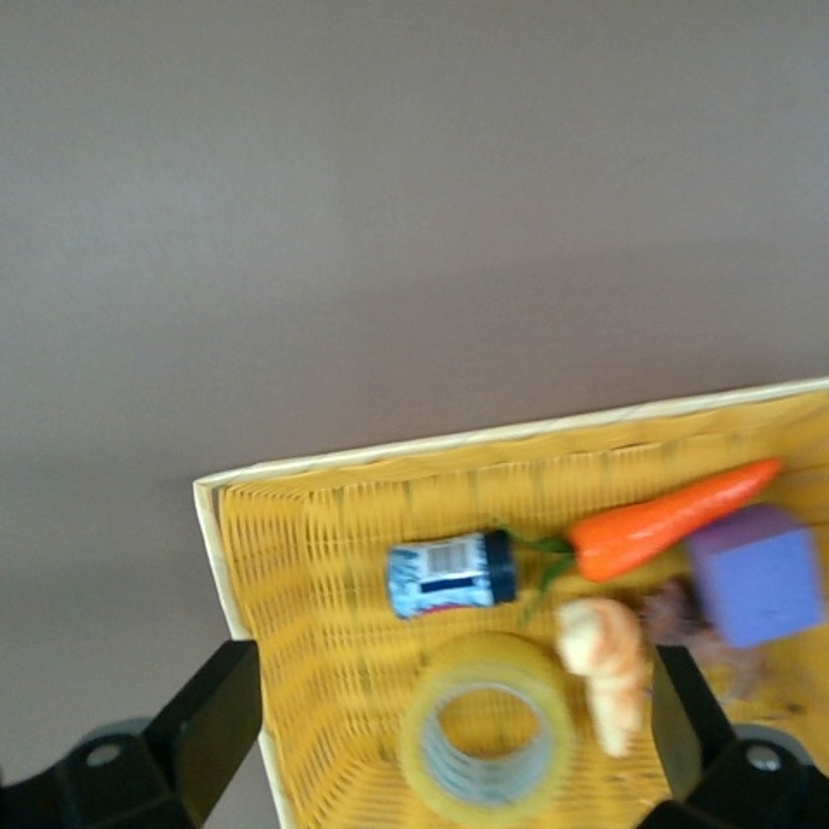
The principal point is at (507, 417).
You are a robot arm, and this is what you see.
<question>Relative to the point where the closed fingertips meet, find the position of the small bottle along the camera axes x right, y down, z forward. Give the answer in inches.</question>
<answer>(-0.6, 1.3, 9.5)</answer>
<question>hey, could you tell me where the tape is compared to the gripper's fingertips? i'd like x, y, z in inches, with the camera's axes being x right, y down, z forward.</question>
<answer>(-0.5, 7.2, 10.5)</answer>
